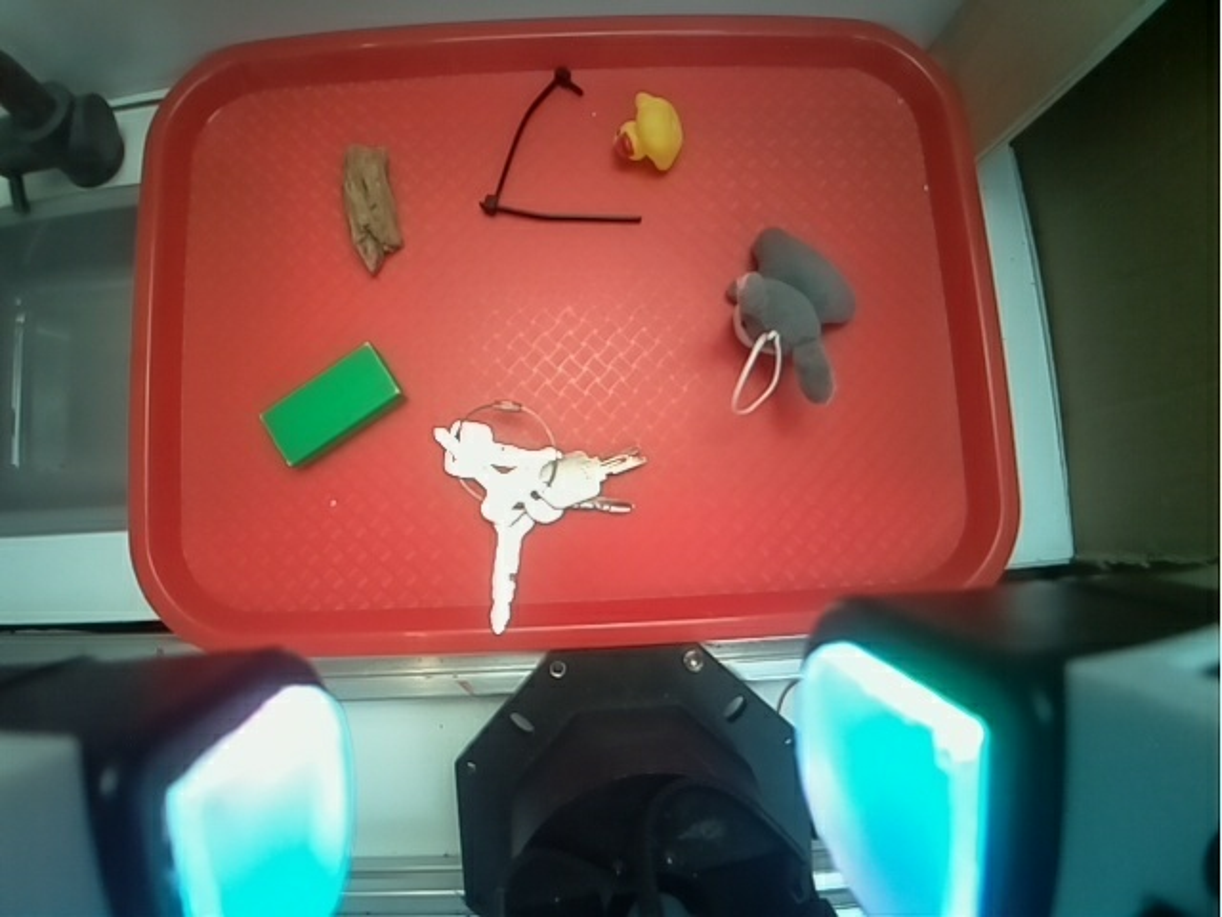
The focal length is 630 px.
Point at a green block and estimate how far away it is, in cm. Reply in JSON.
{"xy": [331, 404], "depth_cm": 31.3}
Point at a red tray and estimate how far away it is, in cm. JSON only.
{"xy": [898, 478], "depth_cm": 31.8}
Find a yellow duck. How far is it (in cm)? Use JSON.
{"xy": [652, 132], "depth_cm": 31.7}
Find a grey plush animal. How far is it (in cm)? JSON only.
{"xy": [789, 306], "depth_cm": 30.3}
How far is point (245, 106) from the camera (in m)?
0.331
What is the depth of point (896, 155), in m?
0.333
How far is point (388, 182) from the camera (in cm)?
32.7
